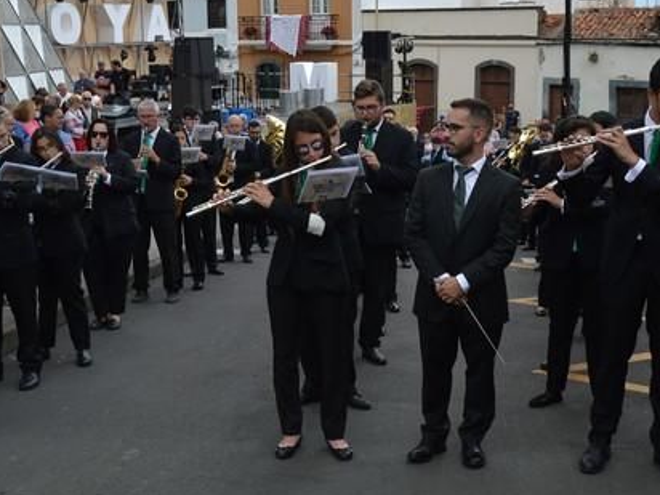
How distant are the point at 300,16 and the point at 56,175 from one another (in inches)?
1261

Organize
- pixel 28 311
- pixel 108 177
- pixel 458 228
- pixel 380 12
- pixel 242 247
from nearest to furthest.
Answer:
pixel 458 228
pixel 28 311
pixel 108 177
pixel 242 247
pixel 380 12

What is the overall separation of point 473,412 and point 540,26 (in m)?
28.7

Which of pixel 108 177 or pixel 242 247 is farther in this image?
pixel 242 247

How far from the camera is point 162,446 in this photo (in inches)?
225

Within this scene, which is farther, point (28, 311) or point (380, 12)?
point (380, 12)

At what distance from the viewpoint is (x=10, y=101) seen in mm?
24193

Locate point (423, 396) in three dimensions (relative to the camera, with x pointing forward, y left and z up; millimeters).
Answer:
(5433, -545, -867)

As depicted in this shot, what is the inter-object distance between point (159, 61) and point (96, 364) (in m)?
27.2

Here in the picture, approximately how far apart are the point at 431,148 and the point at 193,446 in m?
7.87

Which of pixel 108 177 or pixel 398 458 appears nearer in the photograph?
pixel 398 458

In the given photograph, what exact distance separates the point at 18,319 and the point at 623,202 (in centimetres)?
442

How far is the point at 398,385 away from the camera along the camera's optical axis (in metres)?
6.87

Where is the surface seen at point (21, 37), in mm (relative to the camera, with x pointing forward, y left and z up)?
(26194, 8787, 5980)

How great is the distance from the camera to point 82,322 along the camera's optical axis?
296 inches

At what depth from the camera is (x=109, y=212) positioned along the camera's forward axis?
8.64 metres

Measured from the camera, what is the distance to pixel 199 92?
17644 mm

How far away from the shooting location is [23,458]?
18.2 feet

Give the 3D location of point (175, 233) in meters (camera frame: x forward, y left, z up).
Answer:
(10.04, 1.68, 0.16)

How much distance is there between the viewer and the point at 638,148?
5307 mm

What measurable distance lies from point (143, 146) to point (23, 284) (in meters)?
2.97

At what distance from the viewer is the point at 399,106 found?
888 inches

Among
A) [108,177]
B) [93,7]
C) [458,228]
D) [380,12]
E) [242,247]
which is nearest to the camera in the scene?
[458,228]
